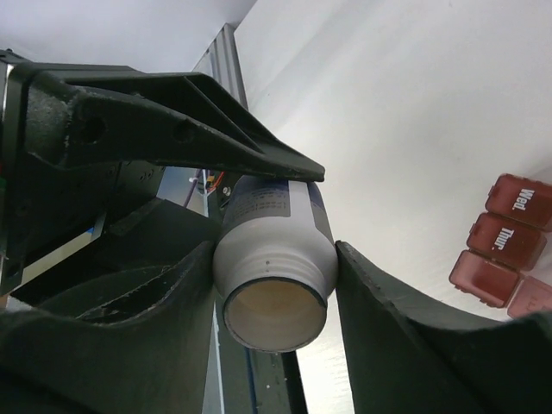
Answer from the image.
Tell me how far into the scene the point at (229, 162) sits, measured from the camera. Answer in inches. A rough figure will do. 5 in
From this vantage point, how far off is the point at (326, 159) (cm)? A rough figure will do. 39 cm
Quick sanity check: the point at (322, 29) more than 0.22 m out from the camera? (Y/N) Y
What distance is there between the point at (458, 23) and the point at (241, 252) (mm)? 314 mm
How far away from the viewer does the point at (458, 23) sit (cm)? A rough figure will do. 30 cm
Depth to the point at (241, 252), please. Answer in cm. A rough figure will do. 12 cm
